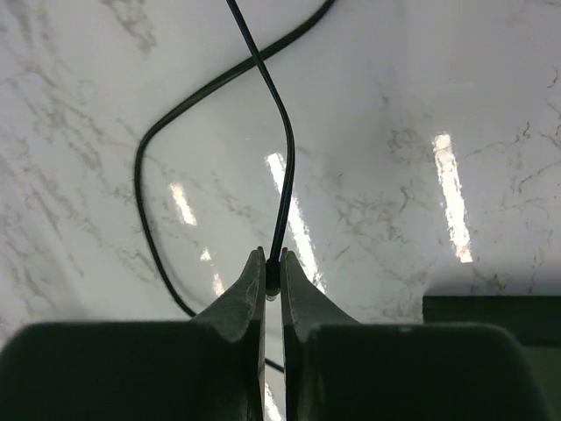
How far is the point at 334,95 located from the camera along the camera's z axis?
0.568 feet

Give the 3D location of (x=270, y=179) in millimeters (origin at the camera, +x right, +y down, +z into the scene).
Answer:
(-5, -19, 202)

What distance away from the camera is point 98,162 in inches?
9.40

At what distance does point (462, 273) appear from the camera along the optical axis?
7.41 inches

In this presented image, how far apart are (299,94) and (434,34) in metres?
0.067

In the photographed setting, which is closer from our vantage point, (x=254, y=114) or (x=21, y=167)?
(x=254, y=114)

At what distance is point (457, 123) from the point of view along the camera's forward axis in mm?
160

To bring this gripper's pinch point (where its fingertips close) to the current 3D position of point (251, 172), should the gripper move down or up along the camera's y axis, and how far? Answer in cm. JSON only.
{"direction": "up", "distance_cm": 4.4}

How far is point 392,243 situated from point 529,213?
0.219 ft

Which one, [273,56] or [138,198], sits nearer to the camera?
[273,56]

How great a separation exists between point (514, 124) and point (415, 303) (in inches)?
4.36

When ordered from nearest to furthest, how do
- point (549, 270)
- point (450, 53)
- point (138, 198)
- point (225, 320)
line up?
1. point (225, 320)
2. point (450, 53)
3. point (549, 270)
4. point (138, 198)

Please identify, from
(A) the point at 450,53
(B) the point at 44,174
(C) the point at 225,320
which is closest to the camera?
(C) the point at 225,320

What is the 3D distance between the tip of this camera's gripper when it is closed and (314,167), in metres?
0.065

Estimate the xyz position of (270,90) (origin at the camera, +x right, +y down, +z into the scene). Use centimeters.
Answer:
(-0.4, -6.4, 18.1)

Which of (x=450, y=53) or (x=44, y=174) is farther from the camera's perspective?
(x=44, y=174)

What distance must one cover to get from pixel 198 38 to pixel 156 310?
0.680ft

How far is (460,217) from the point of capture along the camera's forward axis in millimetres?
176

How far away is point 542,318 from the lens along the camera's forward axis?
0.538 ft

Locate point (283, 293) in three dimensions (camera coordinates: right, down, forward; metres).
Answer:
(0.001, 0.023, 0.098)

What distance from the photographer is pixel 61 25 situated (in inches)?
8.15

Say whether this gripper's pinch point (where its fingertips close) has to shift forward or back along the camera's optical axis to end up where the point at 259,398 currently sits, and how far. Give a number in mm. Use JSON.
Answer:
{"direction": "back", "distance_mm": 83}

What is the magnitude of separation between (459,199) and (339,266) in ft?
0.252

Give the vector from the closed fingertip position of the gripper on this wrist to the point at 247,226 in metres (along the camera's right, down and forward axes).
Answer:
(-0.018, -0.011, 0.071)

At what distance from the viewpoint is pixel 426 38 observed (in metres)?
0.152

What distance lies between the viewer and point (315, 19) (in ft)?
0.533

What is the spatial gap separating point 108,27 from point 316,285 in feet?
0.655
